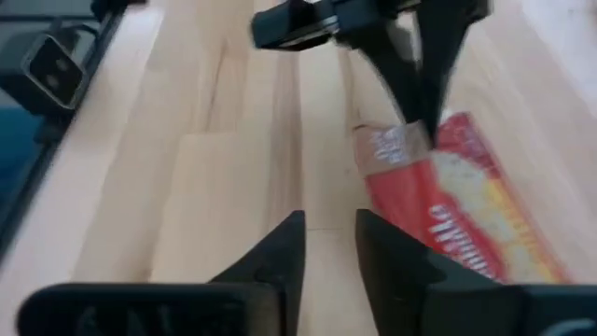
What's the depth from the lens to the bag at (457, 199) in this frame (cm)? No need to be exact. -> 16 cm
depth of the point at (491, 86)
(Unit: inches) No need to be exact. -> 10 in
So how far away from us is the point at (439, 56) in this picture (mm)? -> 148 mm
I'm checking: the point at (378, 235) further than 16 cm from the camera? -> No
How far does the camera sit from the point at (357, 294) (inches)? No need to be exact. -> 7 in
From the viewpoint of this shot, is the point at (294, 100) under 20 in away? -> Yes
